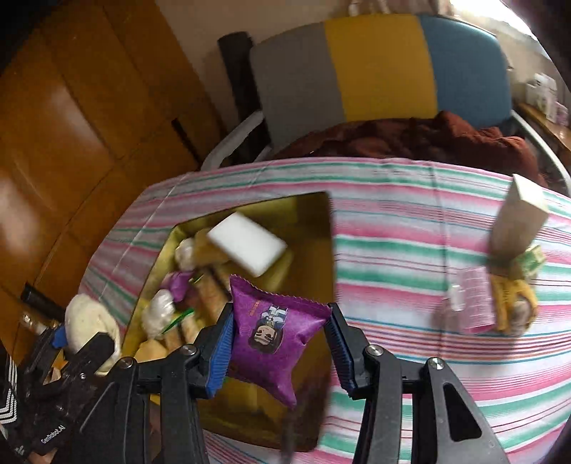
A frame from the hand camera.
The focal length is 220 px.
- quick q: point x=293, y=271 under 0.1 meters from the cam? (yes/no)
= no
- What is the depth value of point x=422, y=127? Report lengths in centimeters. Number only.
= 50.8
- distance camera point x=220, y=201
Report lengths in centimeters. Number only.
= 44.7
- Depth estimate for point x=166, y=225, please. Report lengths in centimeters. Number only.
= 48.4
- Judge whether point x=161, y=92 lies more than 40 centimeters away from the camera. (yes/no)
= yes
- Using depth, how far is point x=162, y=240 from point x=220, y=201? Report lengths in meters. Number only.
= 0.163
